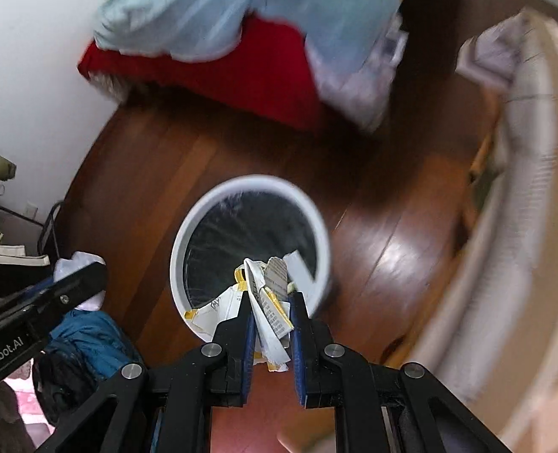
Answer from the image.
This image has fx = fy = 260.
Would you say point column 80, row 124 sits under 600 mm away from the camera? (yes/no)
no
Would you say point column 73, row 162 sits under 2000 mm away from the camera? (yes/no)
yes
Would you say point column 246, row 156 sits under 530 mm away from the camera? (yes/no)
no
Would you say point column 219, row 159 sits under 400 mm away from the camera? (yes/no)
no
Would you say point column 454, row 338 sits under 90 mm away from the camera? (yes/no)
no
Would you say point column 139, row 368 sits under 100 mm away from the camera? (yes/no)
yes
